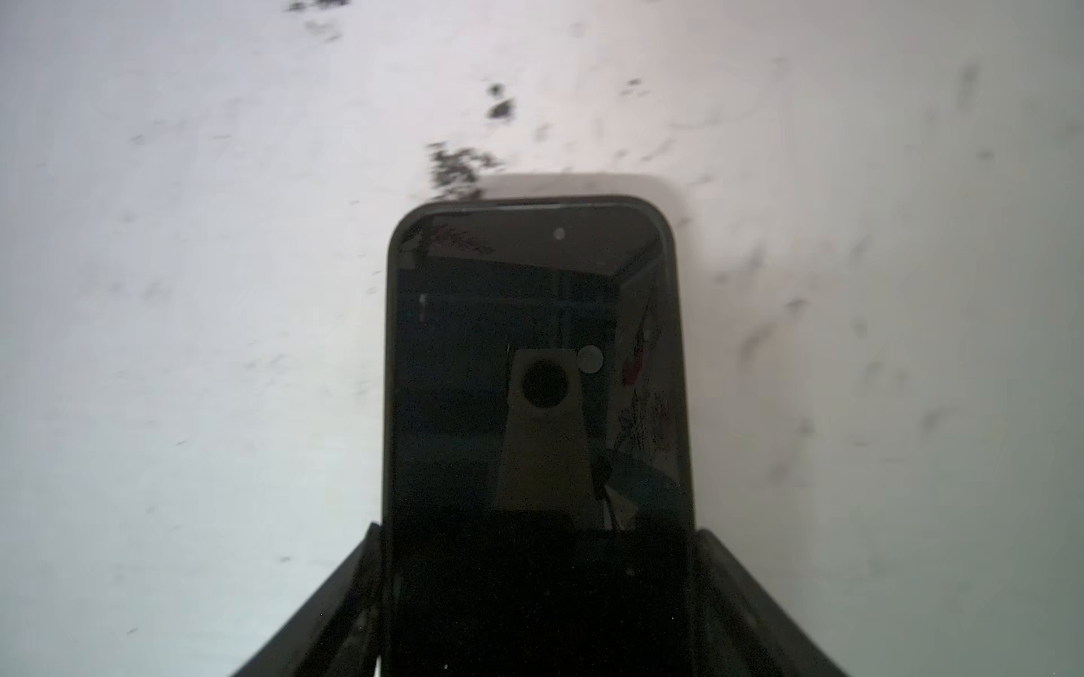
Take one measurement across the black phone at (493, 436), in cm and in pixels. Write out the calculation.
Physical span ≈ 7.3 cm
Endpoints: (384, 436), (687, 436)
Span in the image = 687 − 384 = 303 px
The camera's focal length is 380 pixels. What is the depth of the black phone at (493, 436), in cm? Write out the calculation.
Distance = focal length × physical span ÷ span in the image = 380 × 7.3 ÷ 303 = 9.2 cm
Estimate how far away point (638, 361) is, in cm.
9.4
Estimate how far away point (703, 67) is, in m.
0.113
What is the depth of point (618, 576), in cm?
8.7
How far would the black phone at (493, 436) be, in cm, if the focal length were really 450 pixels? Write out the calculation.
Distance = focal length × physical span ÷ span in the image = 450 × 7.3 ÷ 303 = 10.8 cm
